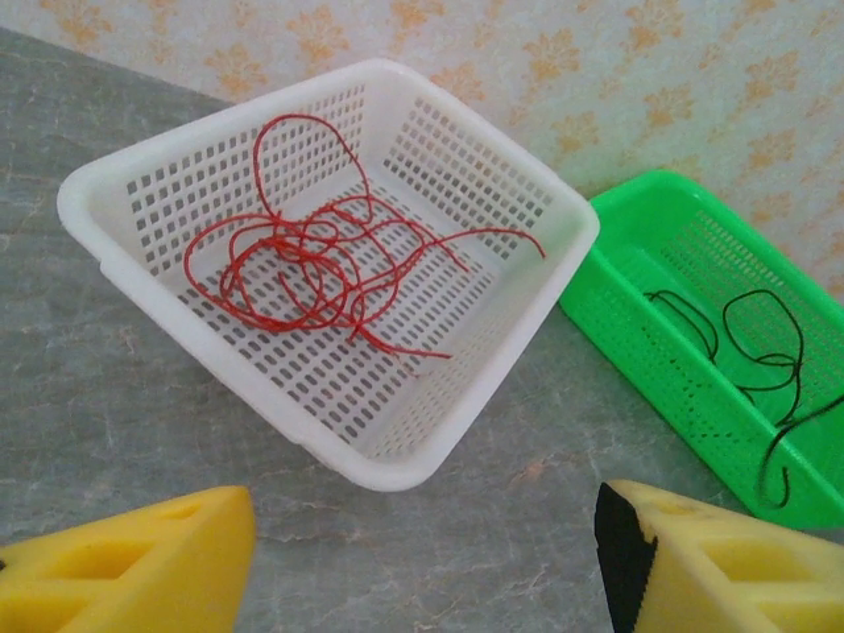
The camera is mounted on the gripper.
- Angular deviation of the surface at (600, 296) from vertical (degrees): 19
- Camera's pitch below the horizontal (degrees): 49
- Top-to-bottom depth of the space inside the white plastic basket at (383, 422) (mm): 100
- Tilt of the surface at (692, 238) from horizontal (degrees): 79
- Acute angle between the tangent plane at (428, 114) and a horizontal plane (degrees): 78
